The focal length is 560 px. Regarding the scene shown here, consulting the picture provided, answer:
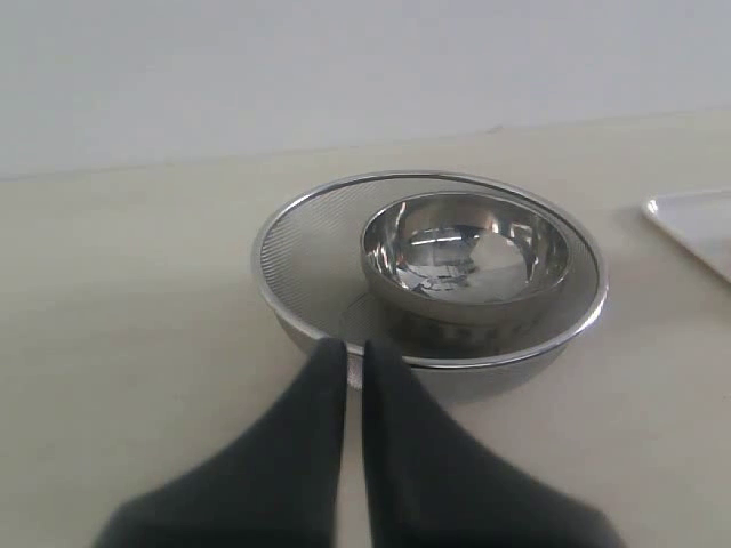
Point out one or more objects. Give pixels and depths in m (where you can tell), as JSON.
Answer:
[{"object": "tray", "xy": [697, 223], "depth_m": 0.516}, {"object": "mesh bowl", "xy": [310, 252]}]

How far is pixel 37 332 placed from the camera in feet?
1.270

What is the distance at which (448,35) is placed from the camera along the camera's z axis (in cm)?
61.6

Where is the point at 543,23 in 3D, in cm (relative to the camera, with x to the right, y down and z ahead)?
(20.3, -25.5, 64.3)

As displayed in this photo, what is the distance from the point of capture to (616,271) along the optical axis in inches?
17.65

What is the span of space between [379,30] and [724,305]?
0.404 m

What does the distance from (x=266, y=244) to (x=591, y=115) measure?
567 millimetres

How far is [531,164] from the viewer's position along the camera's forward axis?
2.060 ft

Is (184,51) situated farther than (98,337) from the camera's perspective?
Yes

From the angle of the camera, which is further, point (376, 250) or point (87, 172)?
point (87, 172)

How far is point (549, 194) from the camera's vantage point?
569mm

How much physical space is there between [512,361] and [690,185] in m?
0.448

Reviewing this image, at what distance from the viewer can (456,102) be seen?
669 mm

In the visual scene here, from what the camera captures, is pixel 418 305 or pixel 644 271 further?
pixel 644 271

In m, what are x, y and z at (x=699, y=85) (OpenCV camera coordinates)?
(0.450, -0.219, 0.762)

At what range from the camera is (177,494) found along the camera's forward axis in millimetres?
63

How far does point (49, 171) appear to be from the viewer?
22.88 inches

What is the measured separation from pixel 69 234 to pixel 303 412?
48.1cm
